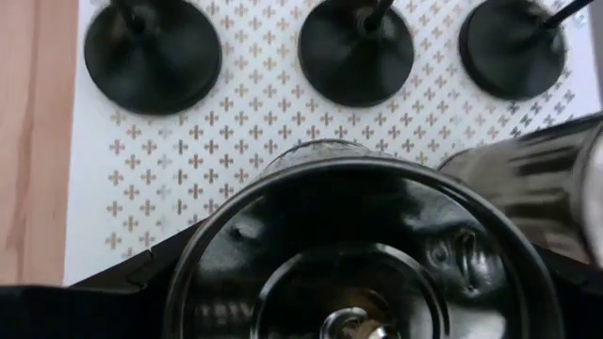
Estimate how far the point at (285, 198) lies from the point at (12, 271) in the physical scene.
The distance is about 32.9 cm.
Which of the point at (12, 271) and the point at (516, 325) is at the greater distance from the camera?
Farther: the point at (12, 271)
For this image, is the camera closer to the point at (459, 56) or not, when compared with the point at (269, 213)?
no
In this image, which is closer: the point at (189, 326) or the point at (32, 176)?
The point at (189, 326) is the nearer one.
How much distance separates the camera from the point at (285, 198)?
Roughly 6.6 cm.
